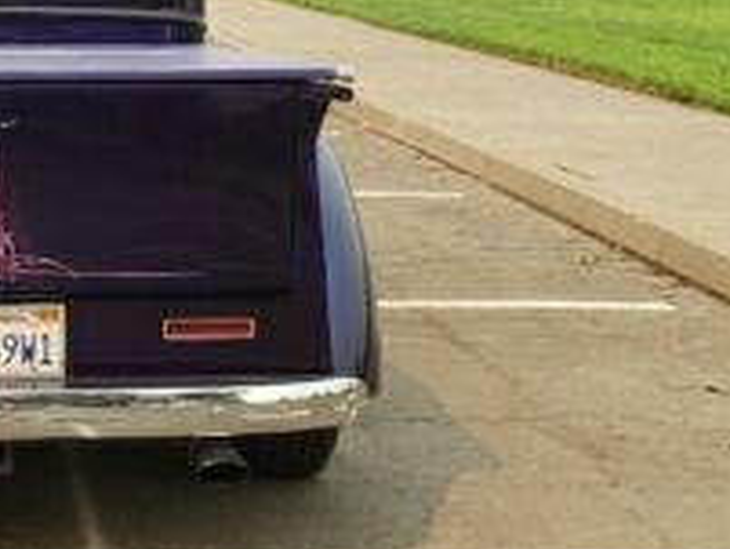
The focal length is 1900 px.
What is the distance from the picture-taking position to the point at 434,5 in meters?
25.9

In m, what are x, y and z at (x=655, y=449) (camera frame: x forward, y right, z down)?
(6.08, 0.89, 0.54)

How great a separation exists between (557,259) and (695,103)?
5960 mm

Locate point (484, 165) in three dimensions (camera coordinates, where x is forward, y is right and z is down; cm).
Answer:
(1176, 71, -66)

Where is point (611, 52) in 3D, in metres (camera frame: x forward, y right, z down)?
(18.43, 2.29, -2.08)

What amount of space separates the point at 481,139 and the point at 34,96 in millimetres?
8318

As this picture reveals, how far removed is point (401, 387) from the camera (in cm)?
667

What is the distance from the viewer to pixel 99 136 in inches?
173

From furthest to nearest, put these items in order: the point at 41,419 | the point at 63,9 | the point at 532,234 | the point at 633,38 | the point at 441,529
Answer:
the point at 633,38 → the point at 532,234 → the point at 63,9 → the point at 441,529 → the point at 41,419

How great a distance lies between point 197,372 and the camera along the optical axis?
4.61 m

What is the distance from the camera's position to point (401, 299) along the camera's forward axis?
26.7 feet

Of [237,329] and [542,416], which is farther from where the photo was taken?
[542,416]

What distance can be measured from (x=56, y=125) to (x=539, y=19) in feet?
63.7

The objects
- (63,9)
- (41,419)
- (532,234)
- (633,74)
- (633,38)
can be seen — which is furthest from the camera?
(633,38)

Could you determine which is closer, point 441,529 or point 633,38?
point 441,529

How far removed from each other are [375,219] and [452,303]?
2.06 meters

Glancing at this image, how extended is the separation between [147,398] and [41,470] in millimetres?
1139

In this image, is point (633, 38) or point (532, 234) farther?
point (633, 38)

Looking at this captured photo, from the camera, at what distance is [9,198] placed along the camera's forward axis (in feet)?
14.3

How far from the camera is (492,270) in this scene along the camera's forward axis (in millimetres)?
8883

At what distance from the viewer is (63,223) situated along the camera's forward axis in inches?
174

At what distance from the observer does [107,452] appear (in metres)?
5.71

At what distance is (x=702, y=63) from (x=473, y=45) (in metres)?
3.36
